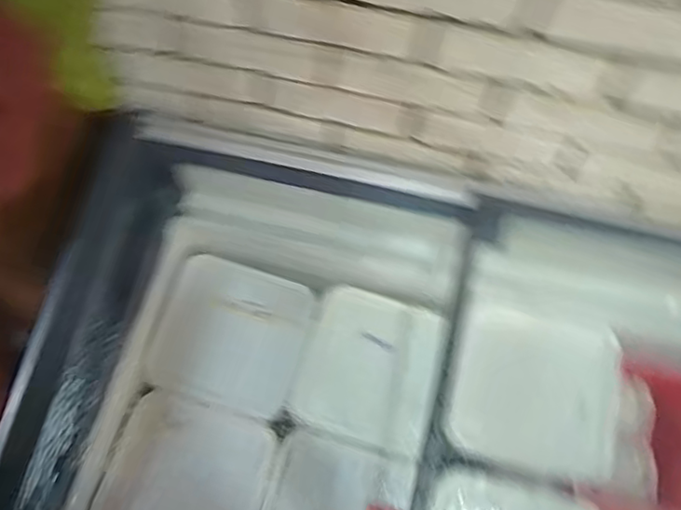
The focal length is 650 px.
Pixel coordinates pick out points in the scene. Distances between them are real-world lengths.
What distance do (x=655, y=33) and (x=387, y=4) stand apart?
25.5cm

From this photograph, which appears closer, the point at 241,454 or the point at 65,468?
the point at 65,468

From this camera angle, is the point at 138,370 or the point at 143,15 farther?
the point at 138,370

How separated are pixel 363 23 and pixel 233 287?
0.484m

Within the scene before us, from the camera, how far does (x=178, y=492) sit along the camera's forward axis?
93.8 cm

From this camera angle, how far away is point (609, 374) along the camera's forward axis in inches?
37.47

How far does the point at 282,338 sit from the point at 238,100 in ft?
1.213

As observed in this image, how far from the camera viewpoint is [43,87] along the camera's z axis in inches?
26.73

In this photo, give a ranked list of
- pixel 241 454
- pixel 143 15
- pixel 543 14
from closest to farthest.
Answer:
pixel 543 14
pixel 143 15
pixel 241 454

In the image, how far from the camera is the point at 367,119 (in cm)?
85.5

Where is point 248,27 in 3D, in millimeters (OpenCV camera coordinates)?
(-109, -270, 765)

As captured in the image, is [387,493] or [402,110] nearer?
[402,110]

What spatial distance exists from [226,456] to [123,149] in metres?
0.470

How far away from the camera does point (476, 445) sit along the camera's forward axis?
96.9 centimetres

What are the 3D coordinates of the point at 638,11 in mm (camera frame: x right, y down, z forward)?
(272, -223, 607)

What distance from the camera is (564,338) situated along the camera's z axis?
969 mm

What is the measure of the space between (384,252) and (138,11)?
0.521m

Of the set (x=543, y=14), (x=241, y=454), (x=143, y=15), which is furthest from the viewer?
(x=241, y=454)

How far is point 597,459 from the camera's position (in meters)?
0.937

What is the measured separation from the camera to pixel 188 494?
93.7 centimetres

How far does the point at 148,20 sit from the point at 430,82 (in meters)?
0.344

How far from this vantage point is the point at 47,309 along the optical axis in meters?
0.805

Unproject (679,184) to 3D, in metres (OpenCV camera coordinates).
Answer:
(0.427, -0.089, 0.839)
